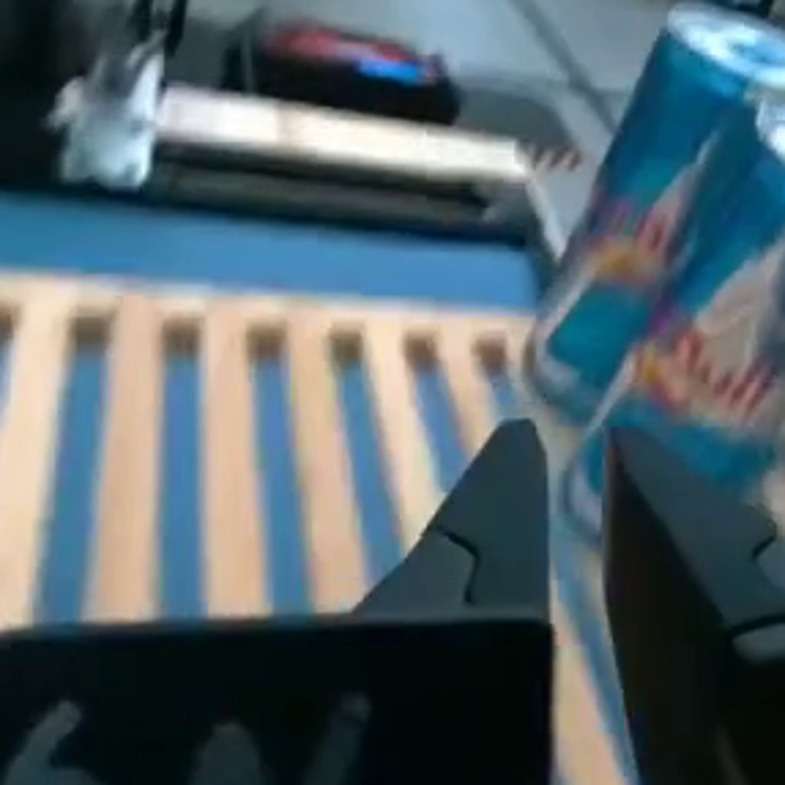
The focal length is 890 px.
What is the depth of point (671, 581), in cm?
7.5
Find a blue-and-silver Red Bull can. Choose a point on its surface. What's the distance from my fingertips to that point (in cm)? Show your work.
Where the fingertips would meet: at (587, 461), depth ~ 10.9 cm
Blue-and-silver Red Bull can: at (726, 64), depth ~ 24.1 cm
Forward = object depth - fingertip depth = 24.1 - 10.9 = 13.2 cm
Right of the fingertips ~ 5.1 cm
Down from the fingertips ~ -8.6 cm
Straight-line distance = sqrt(forward**2 + right**2 + down**2) = sqrt(13.2**2 + 5.1**2 + (-8.6)**2) = 16.6 cm
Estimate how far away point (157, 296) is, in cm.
29.4
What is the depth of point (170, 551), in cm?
22.8
